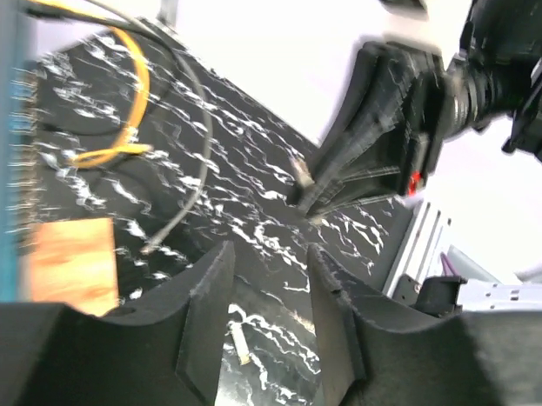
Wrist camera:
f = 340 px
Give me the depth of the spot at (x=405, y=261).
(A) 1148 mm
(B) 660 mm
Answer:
B
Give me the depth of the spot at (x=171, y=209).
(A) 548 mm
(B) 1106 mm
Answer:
A
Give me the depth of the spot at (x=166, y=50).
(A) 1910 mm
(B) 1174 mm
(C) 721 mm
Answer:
C
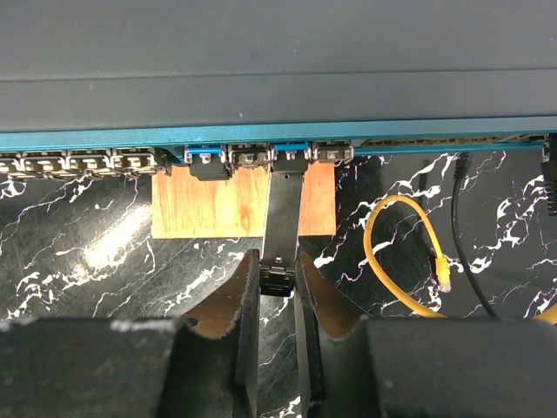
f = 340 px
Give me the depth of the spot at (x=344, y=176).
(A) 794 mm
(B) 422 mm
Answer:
B
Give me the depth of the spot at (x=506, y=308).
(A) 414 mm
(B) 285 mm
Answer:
A
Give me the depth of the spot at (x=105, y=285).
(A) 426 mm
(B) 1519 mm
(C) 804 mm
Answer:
A
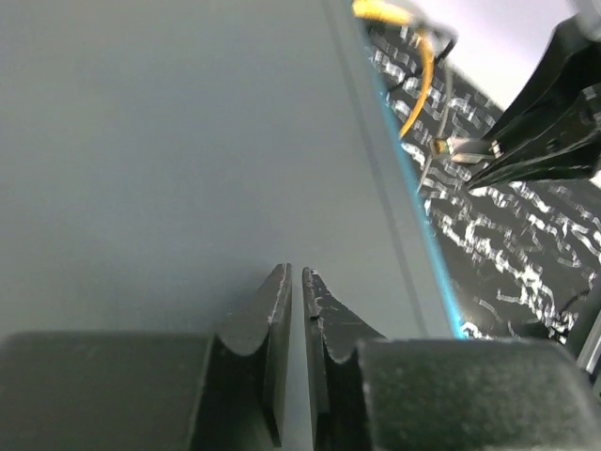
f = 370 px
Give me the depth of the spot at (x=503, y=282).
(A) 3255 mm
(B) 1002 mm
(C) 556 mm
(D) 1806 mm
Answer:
C
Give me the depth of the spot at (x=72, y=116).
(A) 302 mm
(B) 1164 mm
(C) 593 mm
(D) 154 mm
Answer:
D
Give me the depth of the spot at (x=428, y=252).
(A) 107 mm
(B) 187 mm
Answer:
B
